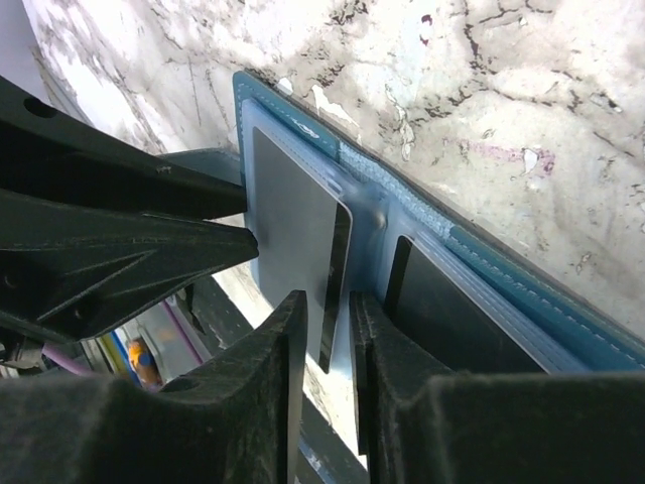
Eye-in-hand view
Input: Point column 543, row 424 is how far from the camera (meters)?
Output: 0.030m
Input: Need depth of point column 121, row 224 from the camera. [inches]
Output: 5.8in
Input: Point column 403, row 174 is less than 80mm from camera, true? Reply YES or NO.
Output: NO
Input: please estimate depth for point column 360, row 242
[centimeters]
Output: 12.5cm
